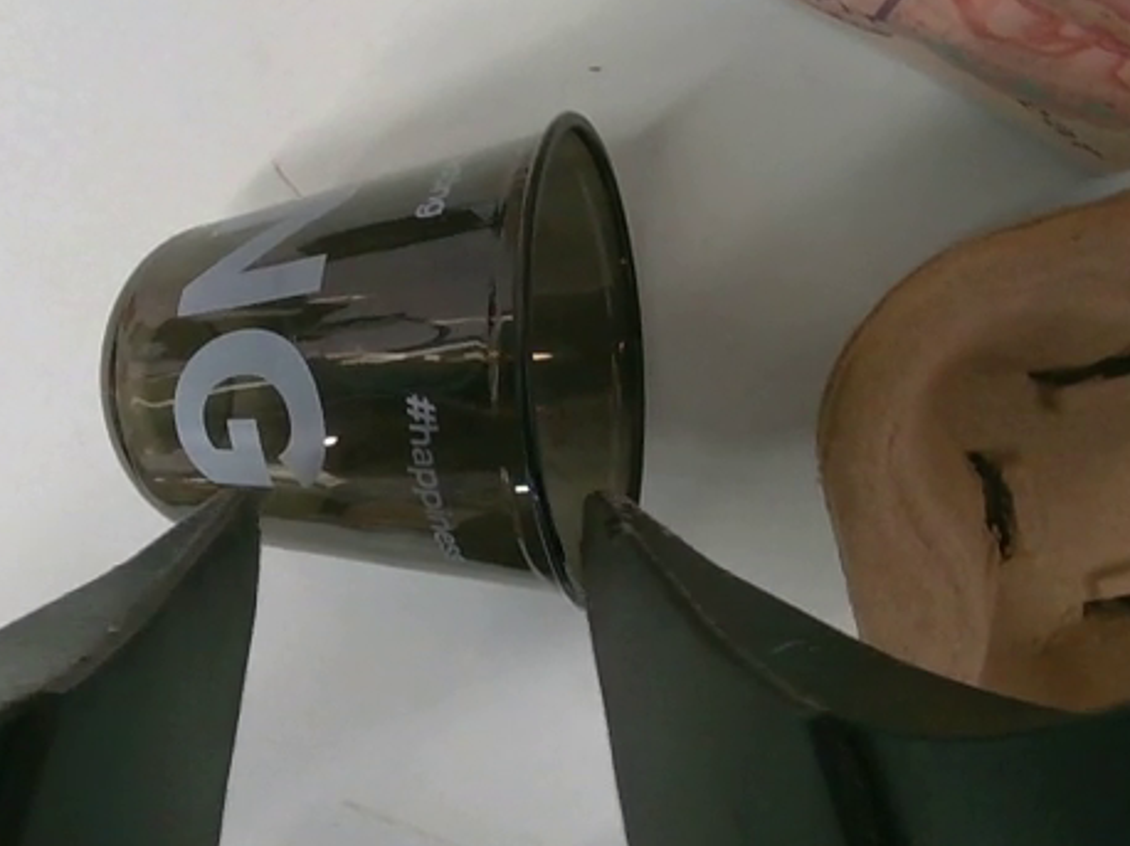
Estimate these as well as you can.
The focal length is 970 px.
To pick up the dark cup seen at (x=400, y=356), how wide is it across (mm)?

About 69 mm.

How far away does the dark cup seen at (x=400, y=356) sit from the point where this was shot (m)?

About 0.146 m.

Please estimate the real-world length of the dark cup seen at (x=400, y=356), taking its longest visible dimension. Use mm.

About 107 mm.

